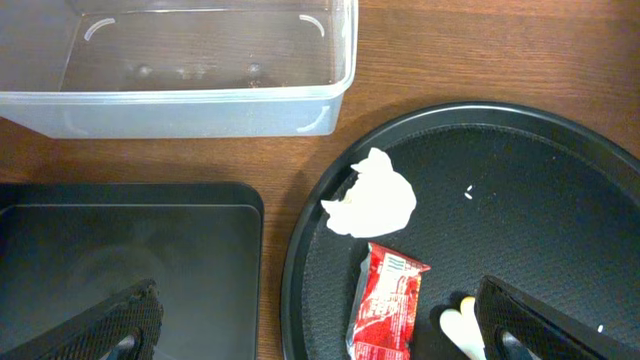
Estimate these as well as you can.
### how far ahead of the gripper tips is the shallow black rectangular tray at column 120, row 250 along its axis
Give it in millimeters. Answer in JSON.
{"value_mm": 163}

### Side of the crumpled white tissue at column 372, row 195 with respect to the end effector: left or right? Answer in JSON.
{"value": "right"}

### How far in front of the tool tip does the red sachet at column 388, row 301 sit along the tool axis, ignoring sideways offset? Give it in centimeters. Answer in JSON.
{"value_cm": 12.3}

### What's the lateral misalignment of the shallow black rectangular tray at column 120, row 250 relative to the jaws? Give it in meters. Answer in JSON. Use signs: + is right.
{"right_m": -0.181}

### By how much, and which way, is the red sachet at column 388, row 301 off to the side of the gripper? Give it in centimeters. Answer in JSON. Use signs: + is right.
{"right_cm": 5.5}

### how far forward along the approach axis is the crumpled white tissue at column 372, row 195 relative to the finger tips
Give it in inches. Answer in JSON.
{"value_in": 6.1}

